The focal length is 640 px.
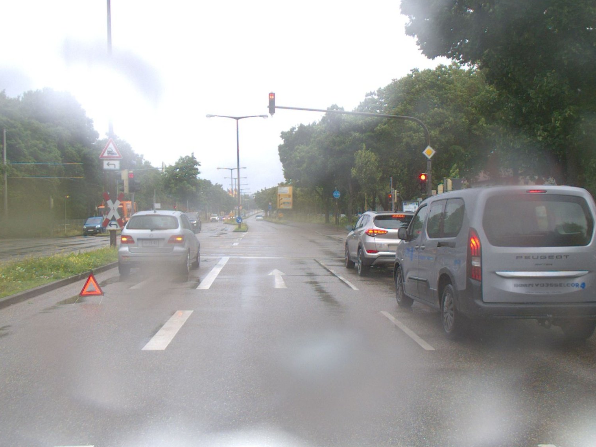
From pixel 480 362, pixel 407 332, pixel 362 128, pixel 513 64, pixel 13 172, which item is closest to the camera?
pixel 480 362

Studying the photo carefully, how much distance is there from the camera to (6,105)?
78626 mm

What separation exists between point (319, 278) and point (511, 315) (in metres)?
8.73

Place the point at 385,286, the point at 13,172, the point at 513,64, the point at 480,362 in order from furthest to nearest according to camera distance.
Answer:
the point at 13,172 > the point at 513,64 > the point at 385,286 > the point at 480,362

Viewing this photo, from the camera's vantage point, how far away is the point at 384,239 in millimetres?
15829

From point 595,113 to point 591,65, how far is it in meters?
1.20

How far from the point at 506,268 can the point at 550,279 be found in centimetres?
51

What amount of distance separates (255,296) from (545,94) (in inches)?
410

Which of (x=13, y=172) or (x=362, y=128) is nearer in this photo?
(x=362, y=128)

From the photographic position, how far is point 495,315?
721 centimetres

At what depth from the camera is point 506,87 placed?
62.0ft

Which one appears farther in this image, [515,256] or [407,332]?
[407,332]

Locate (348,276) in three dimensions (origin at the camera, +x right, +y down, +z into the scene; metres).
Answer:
(1.26, 1.25, 15.78)

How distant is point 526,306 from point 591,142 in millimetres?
12980

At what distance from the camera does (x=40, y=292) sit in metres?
12.2

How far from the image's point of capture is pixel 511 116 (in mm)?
18272

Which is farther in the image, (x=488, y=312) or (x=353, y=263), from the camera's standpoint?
(x=353, y=263)

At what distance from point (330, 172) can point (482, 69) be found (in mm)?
44353

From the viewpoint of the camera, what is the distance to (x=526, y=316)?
23.5 ft

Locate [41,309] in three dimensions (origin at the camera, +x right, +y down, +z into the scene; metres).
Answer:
(-4.29, 1.38, 10.63)

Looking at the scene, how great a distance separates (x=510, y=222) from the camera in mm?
7193

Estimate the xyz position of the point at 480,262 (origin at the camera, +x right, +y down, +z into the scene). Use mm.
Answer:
(2079, 420, 7266)

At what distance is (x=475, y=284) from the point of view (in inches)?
285
